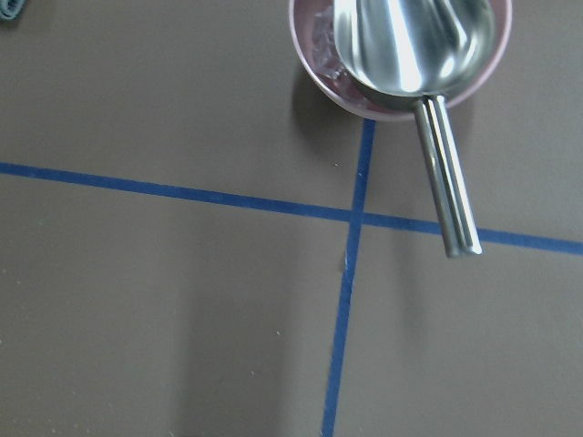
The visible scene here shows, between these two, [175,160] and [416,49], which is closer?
[416,49]

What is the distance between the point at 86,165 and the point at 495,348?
38.2 cm

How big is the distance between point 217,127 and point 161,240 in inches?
4.37

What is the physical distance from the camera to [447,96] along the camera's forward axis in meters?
0.268

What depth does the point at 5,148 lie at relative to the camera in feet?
1.260

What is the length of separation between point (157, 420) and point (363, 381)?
17.8cm

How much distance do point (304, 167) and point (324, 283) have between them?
3.97 inches

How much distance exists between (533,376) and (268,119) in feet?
0.997

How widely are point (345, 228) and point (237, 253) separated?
9.5 cm

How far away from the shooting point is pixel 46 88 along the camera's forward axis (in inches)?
15.15

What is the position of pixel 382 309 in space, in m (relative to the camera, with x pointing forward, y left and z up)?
(0.350, -0.074, -0.076)

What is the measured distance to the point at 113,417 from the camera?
0.361 metres

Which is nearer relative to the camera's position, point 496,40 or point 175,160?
point 496,40

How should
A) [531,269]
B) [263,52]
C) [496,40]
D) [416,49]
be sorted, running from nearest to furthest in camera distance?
[416,49]
[496,40]
[531,269]
[263,52]

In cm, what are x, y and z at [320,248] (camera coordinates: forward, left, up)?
(35.7, -2.3, -2.7)

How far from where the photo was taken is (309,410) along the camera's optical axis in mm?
349

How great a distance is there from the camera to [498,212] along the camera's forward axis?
348 mm

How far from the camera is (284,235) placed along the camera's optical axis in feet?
1.180

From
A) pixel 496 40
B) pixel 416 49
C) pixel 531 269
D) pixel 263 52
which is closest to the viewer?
pixel 416 49

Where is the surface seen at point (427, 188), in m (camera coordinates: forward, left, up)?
(0.353, -0.113, 0.024)

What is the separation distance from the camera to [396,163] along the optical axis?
0.357 meters

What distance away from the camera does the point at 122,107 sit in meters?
0.378

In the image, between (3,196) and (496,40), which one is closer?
(496,40)
